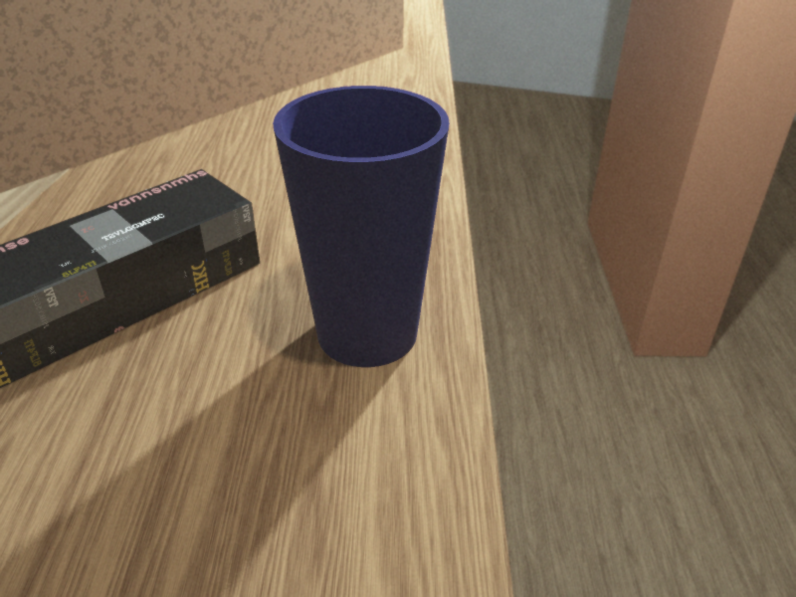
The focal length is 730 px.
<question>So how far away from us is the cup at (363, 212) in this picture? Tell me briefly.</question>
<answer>It's 26.0 centimetres away.</answer>
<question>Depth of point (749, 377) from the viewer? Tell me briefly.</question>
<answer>Around 164.0 centimetres.</answer>
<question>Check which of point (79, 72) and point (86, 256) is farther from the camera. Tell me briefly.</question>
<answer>Probably point (79, 72).</answer>
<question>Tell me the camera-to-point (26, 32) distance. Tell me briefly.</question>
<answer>About 40.2 centimetres from the camera.</answer>
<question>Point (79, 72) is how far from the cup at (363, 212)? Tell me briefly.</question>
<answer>The distance is about 26.7 centimetres.</answer>
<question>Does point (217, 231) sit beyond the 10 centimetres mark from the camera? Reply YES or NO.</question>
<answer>YES</answer>
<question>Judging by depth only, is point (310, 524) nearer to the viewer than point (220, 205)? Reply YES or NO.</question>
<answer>YES</answer>
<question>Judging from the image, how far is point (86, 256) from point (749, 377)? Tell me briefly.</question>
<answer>162.4 centimetres or so.</answer>
